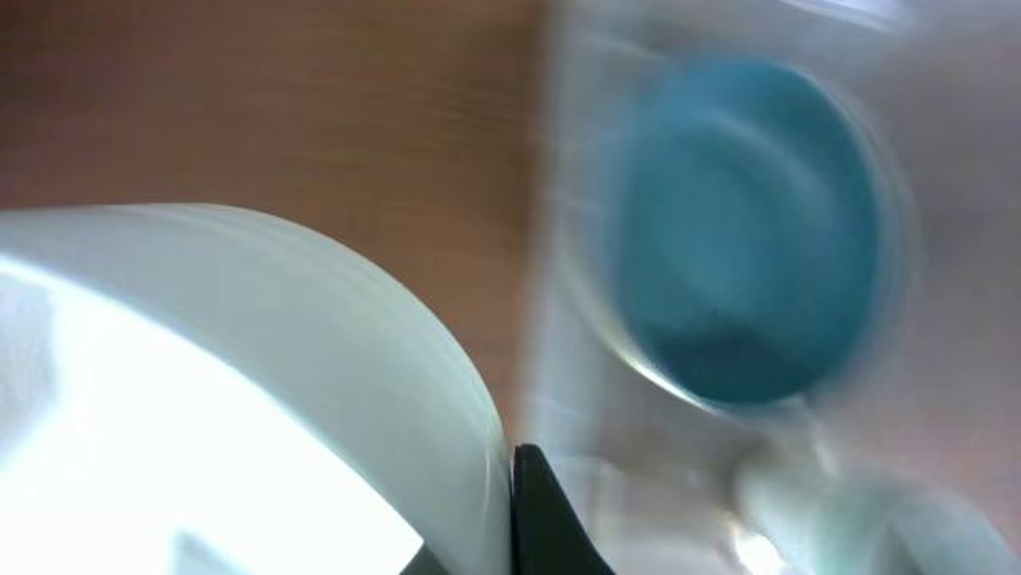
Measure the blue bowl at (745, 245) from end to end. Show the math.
Physical span ≈ 19.7 cm
Edges: (734, 405), (755, 58)
Apparent span = √((755 − 734)² + (405 − 58)²) = 348 px
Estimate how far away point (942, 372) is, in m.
0.406
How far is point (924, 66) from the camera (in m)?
0.408
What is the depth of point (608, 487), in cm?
34.9
